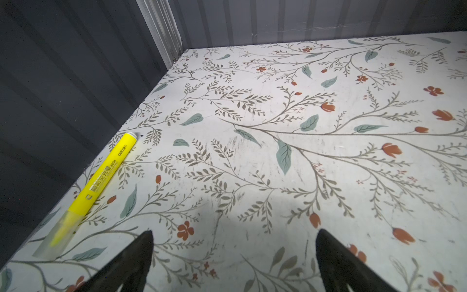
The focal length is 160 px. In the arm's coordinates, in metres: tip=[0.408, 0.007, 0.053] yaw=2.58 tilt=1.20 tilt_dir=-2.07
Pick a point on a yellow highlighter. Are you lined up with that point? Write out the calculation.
Yellow highlighter: pixel (106, 174)
Where the gripper would land, going straight down: (241, 253)
Offset right in the picture ~ -0.147 m
Offset up in the picture ~ 0.072 m
Picture right, in the arm's axes = (cos(yaw), sin(yaw)) = (cos(2.58), sin(2.58)) = (-0.846, 0.533)
Picture up, in the arm's axes = (-sin(yaw), cos(yaw)) = (-0.533, -0.846)
Move = offset right * picture right + offset up * picture up = -0.147 * (-0.846, 0.533) + 0.072 * (-0.533, -0.846) = (0.086, -0.139) m
Goal = tip + move = (0.408, 0.007) + (0.086, -0.139) = (0.494, -0.132) m
Distance to move = sqrt(0.086**2 + (-0.139)**2) = 0.163 m
Lined up (within 0.02 m)? 0.163 >= 0.02, so no
